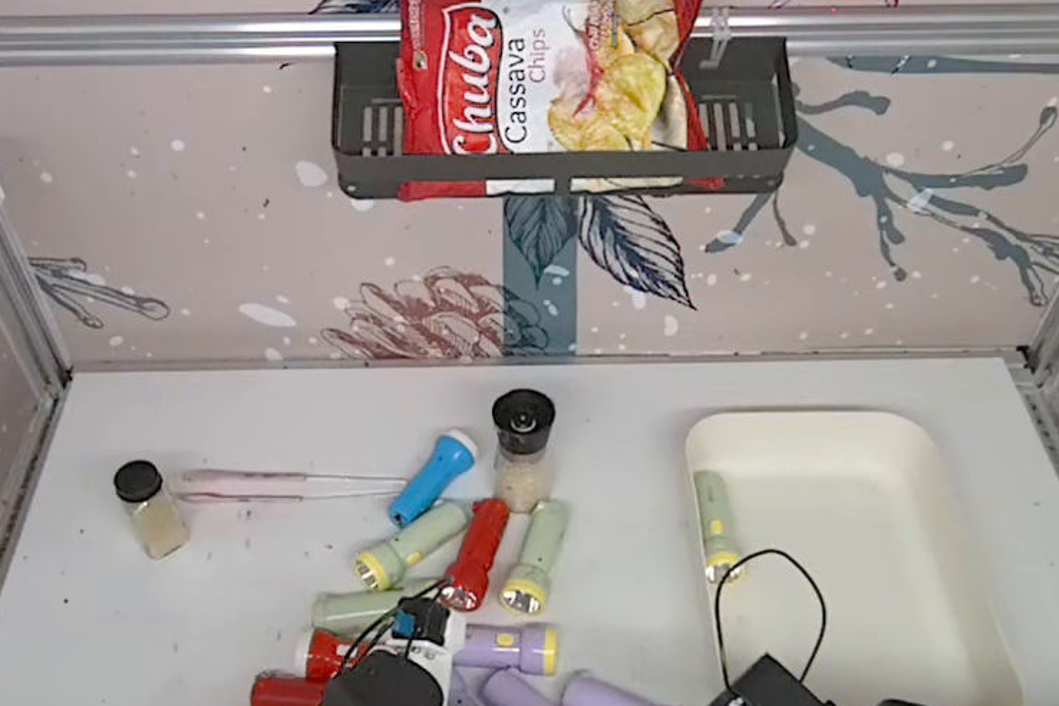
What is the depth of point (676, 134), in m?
0.887
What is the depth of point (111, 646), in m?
1.002
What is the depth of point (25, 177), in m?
1.077
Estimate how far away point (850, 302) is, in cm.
123.3
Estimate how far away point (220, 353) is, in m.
1.267
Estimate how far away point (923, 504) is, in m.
1.086
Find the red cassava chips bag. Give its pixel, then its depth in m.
(482, 68), 0.886 m
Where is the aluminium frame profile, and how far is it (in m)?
(741, 36), 0.958 m
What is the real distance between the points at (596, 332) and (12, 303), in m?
0.672
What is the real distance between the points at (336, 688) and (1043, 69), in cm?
89.2
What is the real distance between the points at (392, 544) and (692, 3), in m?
0.561
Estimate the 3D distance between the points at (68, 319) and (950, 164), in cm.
99.7
